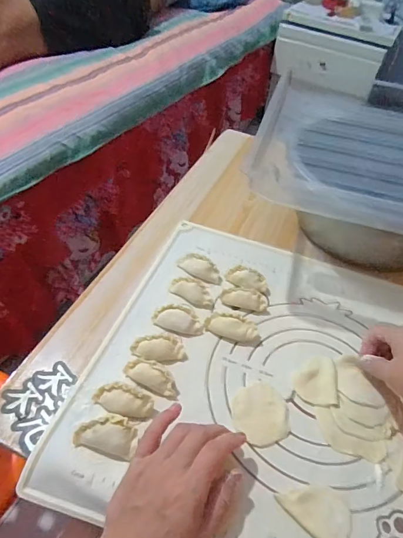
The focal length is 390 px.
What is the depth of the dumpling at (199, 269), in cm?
52.3
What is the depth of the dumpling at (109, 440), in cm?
36.1
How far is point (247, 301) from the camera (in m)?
0.476
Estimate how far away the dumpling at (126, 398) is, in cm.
38.6
